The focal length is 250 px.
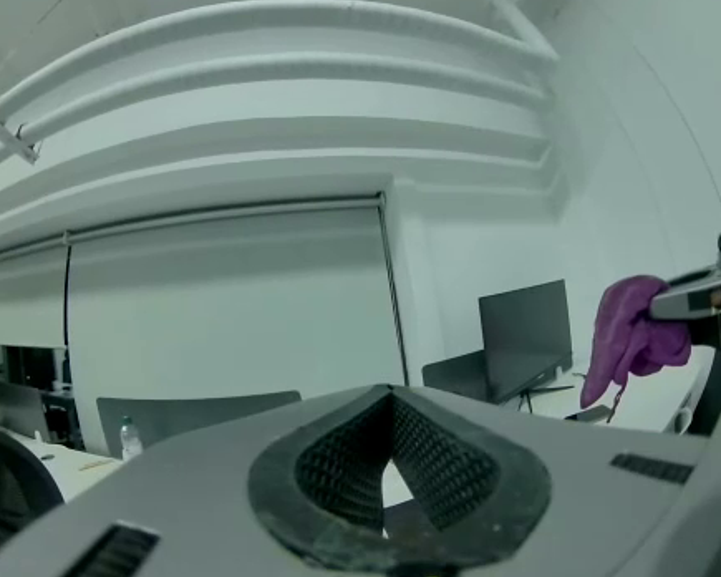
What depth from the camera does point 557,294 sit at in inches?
35.55

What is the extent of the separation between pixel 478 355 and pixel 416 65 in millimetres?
1109

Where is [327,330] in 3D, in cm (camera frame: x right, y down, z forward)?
(-14.5, 18.5, 109.0)

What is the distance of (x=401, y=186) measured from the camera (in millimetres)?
1014

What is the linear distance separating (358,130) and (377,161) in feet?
0.550

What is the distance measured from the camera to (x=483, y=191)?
3.643ft

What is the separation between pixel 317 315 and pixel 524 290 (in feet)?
2.771

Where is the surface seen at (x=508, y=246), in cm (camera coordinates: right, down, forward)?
(72.4, -20.1, 108.8)

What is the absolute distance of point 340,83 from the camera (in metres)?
0.918

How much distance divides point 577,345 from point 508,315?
2.873ft

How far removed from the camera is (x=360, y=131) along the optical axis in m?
0.989

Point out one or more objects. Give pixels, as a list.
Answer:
- cloth [627, 334]

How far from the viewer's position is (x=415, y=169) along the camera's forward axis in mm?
1038

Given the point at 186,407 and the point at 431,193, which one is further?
the point at 431,193

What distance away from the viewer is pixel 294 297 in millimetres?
1087

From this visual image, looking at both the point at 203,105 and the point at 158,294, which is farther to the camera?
the point at 158,294

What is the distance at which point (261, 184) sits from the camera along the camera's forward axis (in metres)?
0.967
